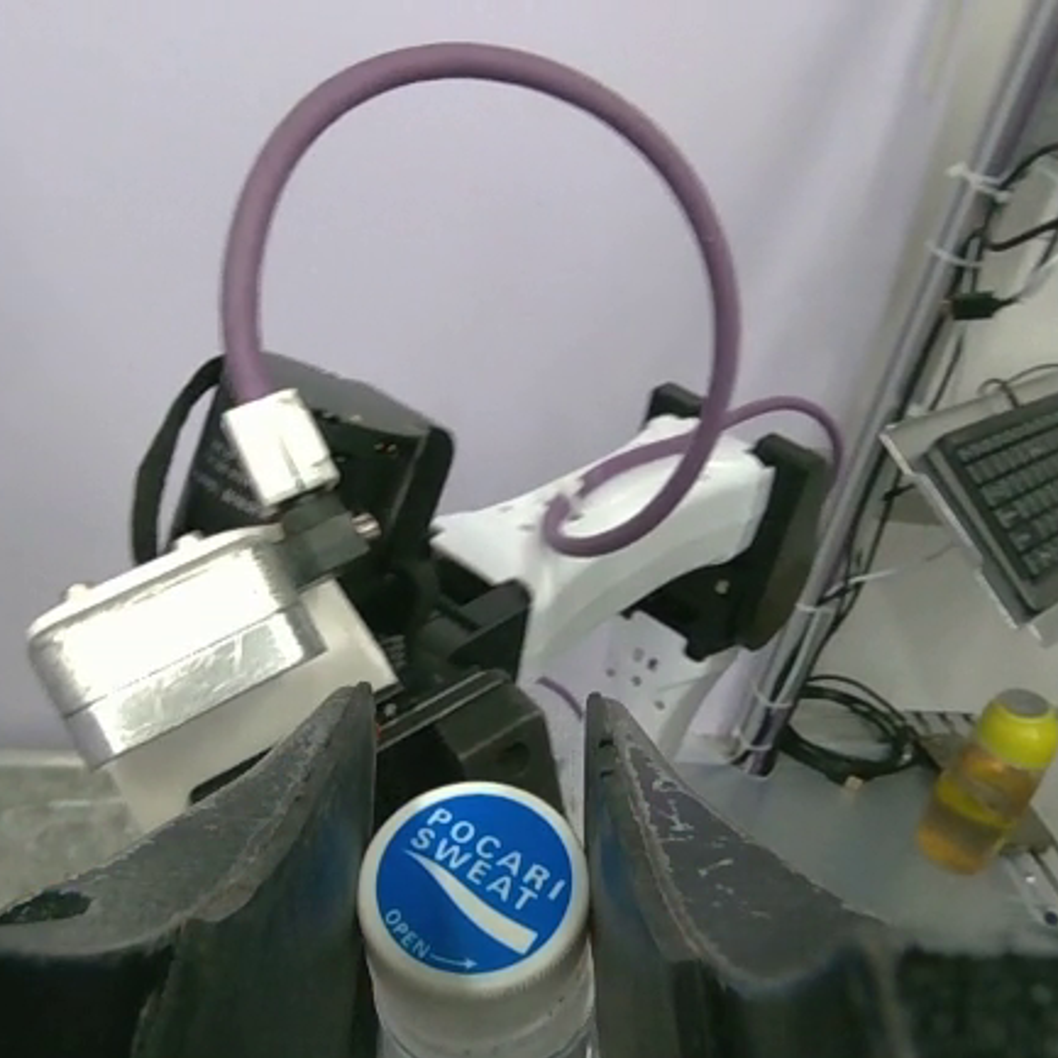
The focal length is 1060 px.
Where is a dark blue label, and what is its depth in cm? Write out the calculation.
Position in the image: (470, 880)
Edges: (436, 805), (514, 962)
Size in pixels = √((514 − 436)² + (962 − 805)²) = 175 px
Physical size ≈ 2.2 cm
Depth = focal length × physical size / size in pixels = 1060 × 2.2 / 175 = 13.3 cm
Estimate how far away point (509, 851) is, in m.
0.131
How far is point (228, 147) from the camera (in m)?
0.664
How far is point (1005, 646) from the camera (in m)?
1.290
